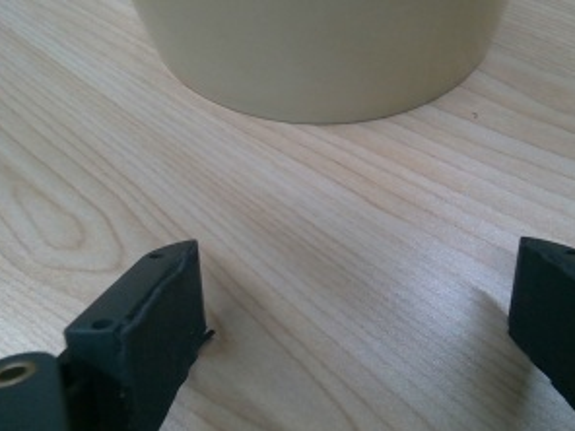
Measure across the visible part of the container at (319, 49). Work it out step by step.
Actual size ≈ 10.5 cm
Edge pixels: (166, 62), (478, 62)
Size in pixels = 478 - 166 = 312 px
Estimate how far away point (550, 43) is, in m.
0.155
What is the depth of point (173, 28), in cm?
12.2
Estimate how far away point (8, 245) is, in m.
0.114
